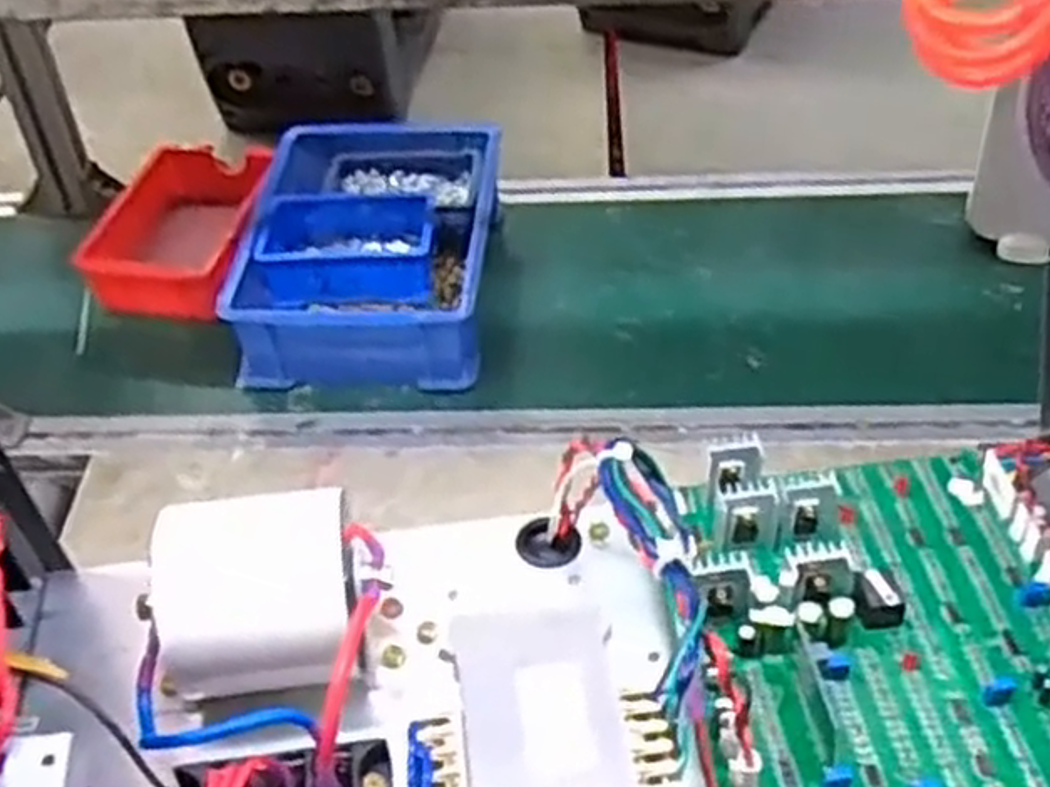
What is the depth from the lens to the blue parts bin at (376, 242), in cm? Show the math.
Edges: (232, 261), (485, 261)
Physical span parallel to the image plane ≈ 22.6 cm
Span in the image = 485 - 232 = 253 px
Focal length ≈ 1190 px
Depth = focal length × physical span / span in the image = 1190 × 22.6 / 253 = 106.3 cm
